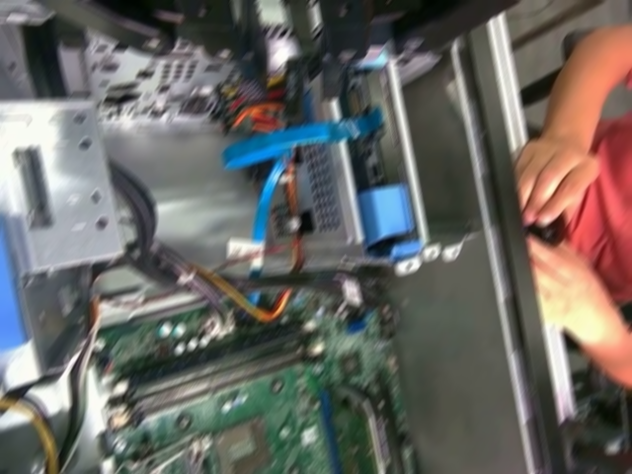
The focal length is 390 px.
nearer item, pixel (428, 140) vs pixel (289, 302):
pixel (428, 140)
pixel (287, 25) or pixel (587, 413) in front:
pixel (287, 25)
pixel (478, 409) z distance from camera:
281 mm
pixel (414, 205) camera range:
226 mm
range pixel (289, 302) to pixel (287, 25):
218 mm
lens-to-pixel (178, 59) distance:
218 mm
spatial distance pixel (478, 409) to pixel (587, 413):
1864 mm
